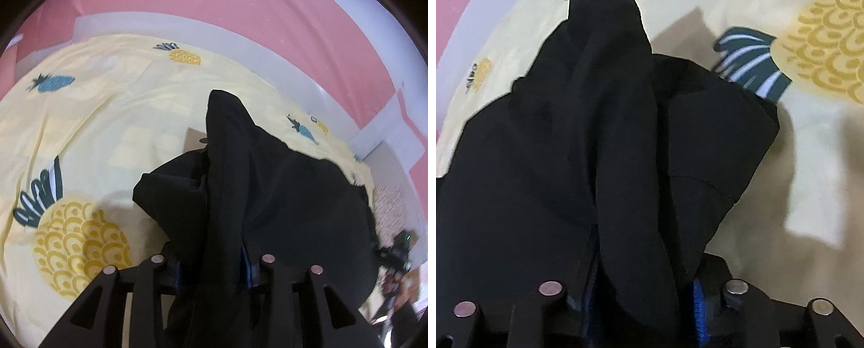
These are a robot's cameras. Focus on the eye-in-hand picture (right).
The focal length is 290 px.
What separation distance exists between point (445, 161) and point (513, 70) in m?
0.468

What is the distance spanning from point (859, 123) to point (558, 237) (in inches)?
6.31

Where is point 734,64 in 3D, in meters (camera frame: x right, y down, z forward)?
(0.058, -0.075, 0.182)

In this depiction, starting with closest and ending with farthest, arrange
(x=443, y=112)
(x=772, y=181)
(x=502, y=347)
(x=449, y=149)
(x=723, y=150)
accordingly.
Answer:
(x=502, y=347), (x=723, y=150), (x=772, y=181), (x=449, y=149), (x=443, y=112)

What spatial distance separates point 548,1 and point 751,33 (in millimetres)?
513

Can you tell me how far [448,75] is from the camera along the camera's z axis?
0.809m

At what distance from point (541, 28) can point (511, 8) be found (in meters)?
0.290

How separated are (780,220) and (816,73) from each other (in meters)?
0.088

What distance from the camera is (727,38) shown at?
0.639 ft

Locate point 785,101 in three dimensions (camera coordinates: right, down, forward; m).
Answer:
(0.077, -0.040, 0.147)

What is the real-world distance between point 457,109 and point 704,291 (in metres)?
0.994

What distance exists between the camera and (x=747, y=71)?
0.170 metres

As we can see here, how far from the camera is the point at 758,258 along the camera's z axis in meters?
0.139

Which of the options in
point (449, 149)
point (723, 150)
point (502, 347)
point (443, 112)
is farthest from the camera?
point (443, 112)

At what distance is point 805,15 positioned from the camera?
0.159m

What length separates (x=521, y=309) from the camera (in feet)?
0.209

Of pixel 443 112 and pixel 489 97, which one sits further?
pixel 443 112

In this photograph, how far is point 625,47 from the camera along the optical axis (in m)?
0.129

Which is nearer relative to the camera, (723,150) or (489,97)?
(723,150)

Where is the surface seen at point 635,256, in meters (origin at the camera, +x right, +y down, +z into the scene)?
(-0.004, 0.025, 0.087)

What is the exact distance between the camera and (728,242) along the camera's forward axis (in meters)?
0.153

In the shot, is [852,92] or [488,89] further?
[488,89]

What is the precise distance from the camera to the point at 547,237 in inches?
5.01
